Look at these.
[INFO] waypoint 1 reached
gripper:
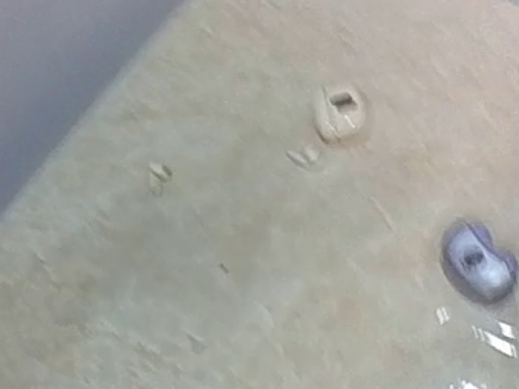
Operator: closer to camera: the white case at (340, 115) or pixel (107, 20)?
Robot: the white case at (340, 115)
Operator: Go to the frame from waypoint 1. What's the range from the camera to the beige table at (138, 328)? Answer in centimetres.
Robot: 42.8 cm
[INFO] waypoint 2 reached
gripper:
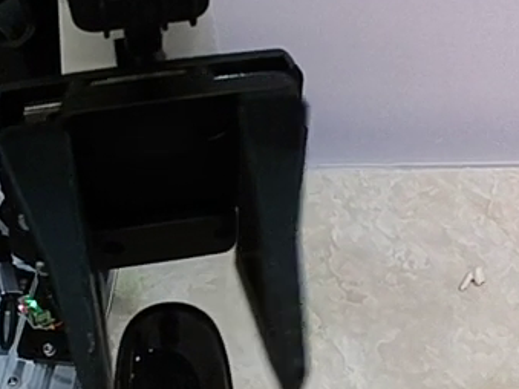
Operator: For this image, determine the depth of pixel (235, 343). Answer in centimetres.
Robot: 46.0 cm
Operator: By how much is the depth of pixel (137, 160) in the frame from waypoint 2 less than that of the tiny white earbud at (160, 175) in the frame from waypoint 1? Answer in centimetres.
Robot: 35.3 cm
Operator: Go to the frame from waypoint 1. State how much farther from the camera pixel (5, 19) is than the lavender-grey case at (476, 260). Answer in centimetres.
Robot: 18.7 cm
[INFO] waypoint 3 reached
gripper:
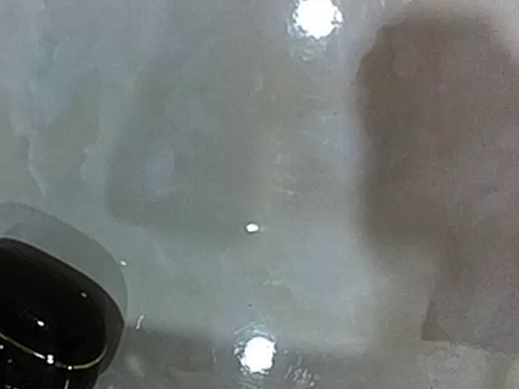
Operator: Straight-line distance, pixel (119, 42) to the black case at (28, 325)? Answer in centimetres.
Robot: 7.5 cm
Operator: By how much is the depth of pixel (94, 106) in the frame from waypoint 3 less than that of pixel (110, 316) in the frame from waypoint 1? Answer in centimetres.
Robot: 31.7 cm
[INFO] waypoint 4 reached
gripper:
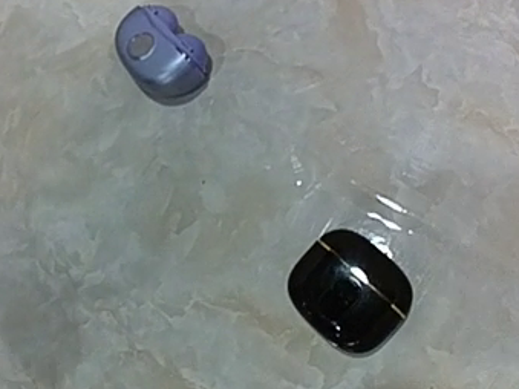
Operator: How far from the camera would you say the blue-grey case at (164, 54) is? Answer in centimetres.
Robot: 27.0 cm
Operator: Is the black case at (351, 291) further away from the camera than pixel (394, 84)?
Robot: no
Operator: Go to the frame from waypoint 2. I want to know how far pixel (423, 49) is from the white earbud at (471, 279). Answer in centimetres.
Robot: 25.6 cm
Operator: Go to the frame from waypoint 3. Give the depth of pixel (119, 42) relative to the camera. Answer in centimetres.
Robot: 12.1 cm
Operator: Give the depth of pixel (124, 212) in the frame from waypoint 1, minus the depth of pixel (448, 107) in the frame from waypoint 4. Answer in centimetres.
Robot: 24.7 cm
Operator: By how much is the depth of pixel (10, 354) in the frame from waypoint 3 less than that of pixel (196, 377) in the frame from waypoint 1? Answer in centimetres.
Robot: 26.7 cm
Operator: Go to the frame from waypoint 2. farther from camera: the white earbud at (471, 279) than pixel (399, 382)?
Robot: yes
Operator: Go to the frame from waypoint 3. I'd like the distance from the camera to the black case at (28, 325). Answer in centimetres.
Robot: 12.1 cm
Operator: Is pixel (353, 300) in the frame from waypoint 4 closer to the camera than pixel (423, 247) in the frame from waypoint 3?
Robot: no
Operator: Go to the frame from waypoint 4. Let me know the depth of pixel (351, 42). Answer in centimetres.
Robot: 27.7 cm
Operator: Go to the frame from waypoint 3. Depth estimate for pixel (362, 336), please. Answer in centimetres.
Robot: 12.5 cm
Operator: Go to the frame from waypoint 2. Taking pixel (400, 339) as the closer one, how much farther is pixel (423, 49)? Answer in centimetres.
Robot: 10.2 cm
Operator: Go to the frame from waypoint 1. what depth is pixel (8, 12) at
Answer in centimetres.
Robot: 52.5 cm
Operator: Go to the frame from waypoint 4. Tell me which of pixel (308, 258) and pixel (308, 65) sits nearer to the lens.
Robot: pixel (308, 258)
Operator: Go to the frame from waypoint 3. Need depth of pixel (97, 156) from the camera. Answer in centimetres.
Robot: 12.9 cm
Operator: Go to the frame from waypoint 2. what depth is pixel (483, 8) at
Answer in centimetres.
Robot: 52.5 cm
